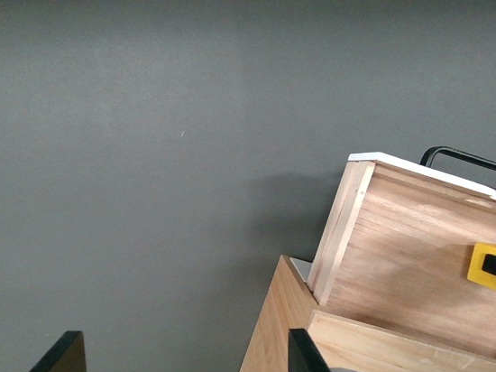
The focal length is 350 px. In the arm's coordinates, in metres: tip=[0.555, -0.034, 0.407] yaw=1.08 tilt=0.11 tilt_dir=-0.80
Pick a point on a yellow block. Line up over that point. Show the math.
Yellow block: at (476, 275)
Going straight down, the gripper lands at: (212, 209)
Gap right in the image: about 0.332 m
Gap up in the image: about -0.066 m
Image right, in the arm's axes = (cos(yaw), sin(yaw)) = (cos(1.08), sin(1.08)) = (0.471, 0.882)
Image up, in the arm's axes = (-sin(yaw), cos(yaw)) = (-0.882, 0.471)
Move = gap right * image right + gap up * image up = 0.332 * (0.471, 0.882) + (-0.066) * (-0.882, 0.471) = (0.215, 0.262) m
Target = tip + move = (0.555, -0.034) + (0.215, 0.262) = (0.770, 0.228) m
Distance to move = sqrt(0.215^2 + 0.262^2) = 0.339 m
Lined up to begin with (within 0.02 m)? 0.339 >= 0.02, so no
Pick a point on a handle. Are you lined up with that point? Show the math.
Handle: at (453, 153)
Going straight down, the gripper lands at: (212, 209)
Gap right in the image: about 0.291 m
Gap up in the image: about 0.085 m
Image right, in the arm's axes = (cos(yaw), sin(yaw)) = (cos(1.08), sin(1.08)) = (0.471, 0.882)
Image up, in the arm's axes = (-sin(yaw), cos(yaw)) = (-0.882, 0.471)
Move = gap right * image right + gap up * image up = 0.291 * (0.471, 0.882) + 0.085 * (-0.882, 0.471) = (0.062, 0.297) m
Target = tip + move = (0.555, -0.034) + (0.062, 0.297) = (0.617, 0.263) m
Distance to move = sqrt(0.062^2 + 0.297^2) = 0.303 m
Lined up (within 0.02 m)? 0.303 >= 0.02, so no
